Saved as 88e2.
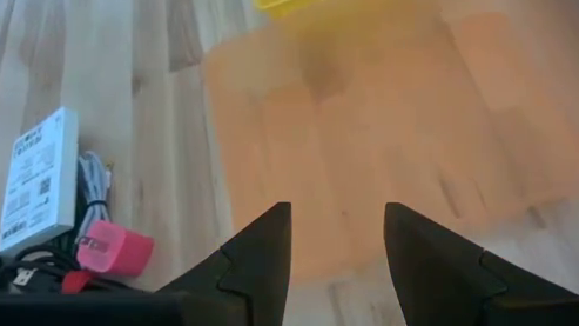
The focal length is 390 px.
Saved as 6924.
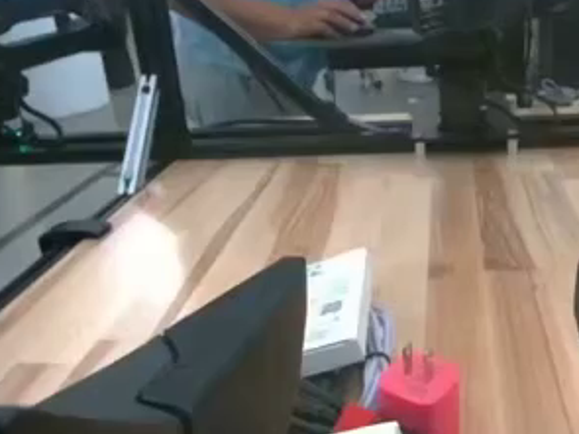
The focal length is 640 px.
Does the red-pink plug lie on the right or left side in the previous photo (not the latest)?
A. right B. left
B. left
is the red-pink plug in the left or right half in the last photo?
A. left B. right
B. right
